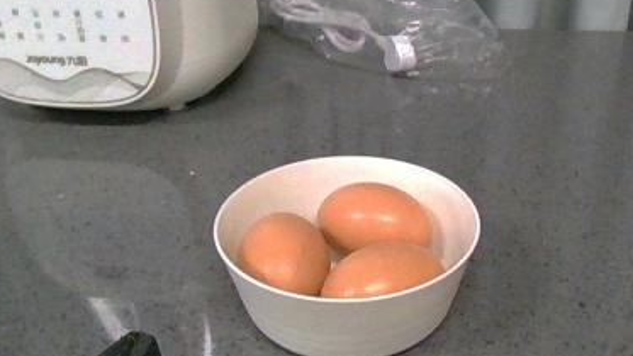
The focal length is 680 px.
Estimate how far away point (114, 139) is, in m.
0.487
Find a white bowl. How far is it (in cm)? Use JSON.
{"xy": [374, 328], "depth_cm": 27.1}
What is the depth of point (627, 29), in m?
0.737
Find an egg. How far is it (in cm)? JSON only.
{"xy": [284, 251], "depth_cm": 29.6}
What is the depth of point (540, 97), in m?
0.560
